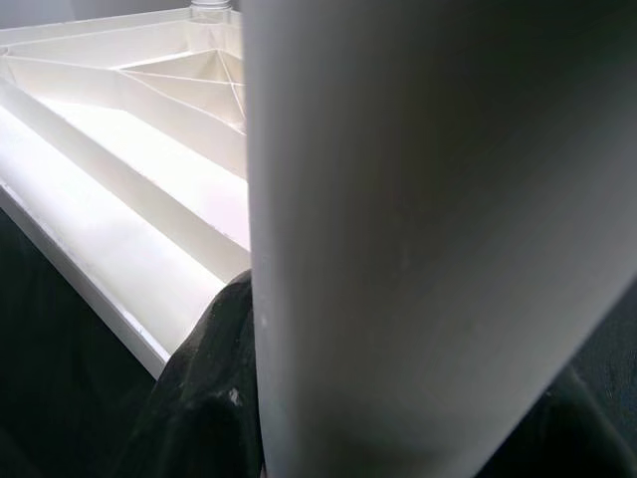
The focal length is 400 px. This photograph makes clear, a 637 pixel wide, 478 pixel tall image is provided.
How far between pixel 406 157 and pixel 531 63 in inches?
0.61

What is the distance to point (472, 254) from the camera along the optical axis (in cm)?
5.2

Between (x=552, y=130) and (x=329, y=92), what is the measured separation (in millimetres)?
25

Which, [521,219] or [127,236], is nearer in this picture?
[521,219]

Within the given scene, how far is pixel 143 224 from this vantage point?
0.217 metres

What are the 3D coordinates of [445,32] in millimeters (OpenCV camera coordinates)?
(13, -20, 41)

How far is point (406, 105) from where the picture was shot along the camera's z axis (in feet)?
0.148

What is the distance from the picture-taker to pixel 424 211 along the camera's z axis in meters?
0.049

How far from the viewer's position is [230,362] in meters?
0.059

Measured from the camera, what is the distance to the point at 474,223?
0.163 ft

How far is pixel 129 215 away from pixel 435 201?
20.9 centimetres

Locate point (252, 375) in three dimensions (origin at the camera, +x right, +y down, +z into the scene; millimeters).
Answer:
(-10, 21, 59)

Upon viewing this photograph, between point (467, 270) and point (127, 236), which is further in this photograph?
point (127, 236)

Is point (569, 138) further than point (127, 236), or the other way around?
point (127, 236)

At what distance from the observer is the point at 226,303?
0.069 m

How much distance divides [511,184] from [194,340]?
0.051m

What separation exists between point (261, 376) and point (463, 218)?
0.122 feet

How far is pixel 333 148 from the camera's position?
0.050 meters

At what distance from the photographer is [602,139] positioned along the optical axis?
45 mm

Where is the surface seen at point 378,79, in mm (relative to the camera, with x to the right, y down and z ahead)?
(7, -17, 45)
